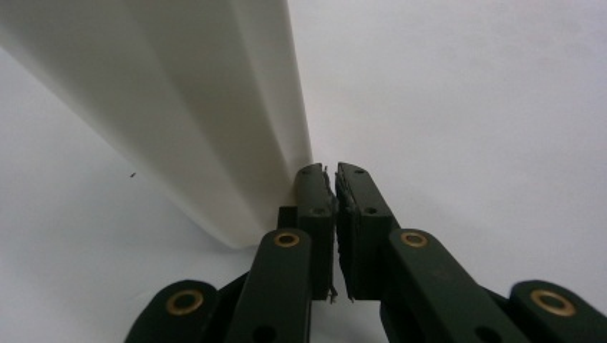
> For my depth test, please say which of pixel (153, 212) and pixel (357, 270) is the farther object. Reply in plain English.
Pixel (153, 212), by depth.
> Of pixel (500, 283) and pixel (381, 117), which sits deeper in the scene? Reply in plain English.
Pixel (381, 117) is deeper.
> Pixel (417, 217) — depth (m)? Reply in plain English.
That's 0.120 meters.
